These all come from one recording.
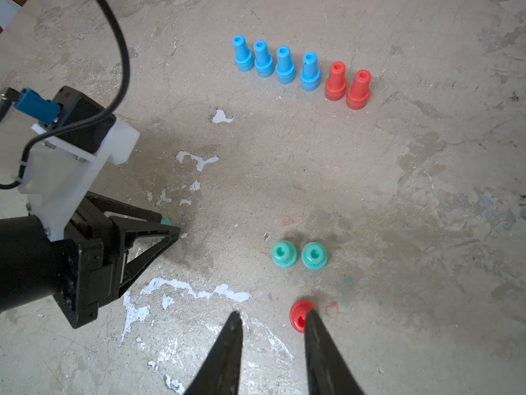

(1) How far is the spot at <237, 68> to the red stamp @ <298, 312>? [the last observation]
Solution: 12.3 inches
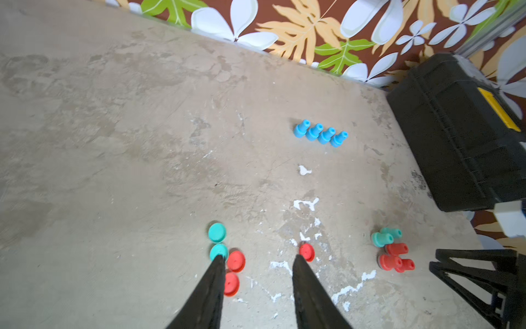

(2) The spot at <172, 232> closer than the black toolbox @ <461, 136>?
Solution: yes
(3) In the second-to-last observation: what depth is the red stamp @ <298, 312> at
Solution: 7.6 inches
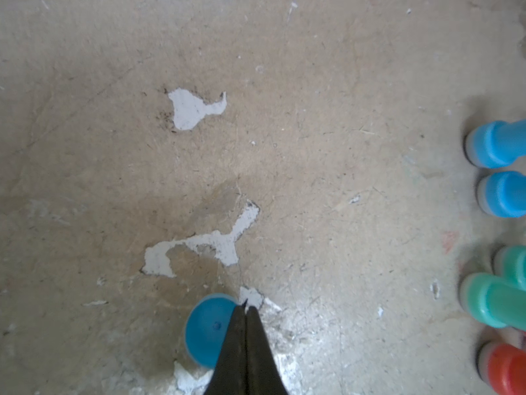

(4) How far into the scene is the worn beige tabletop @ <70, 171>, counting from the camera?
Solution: 3.8 inches
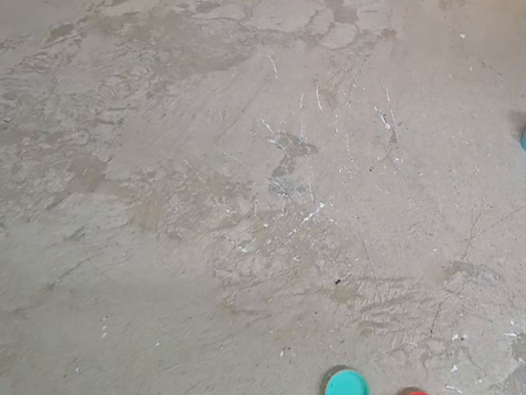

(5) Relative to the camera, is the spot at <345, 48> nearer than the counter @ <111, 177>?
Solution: no
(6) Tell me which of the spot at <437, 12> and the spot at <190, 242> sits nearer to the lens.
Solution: the spot at <190, 242>
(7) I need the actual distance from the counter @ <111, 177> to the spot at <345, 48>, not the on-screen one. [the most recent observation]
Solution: 8.8 inches
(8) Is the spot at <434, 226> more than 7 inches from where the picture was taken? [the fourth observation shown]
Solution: yes
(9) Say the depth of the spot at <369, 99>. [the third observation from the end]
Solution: 24.3 inches
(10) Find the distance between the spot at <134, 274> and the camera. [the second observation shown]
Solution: 8.8 inches
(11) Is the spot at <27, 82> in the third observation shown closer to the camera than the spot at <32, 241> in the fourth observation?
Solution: yes
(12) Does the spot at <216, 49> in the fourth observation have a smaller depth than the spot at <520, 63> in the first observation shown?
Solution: no
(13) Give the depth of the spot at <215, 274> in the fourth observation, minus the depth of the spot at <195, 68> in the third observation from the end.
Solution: -2.7 inches
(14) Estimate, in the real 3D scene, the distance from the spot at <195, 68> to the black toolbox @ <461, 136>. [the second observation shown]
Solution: 26.0 inches
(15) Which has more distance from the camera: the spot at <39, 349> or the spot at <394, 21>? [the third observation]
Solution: the spot at <394, 21>
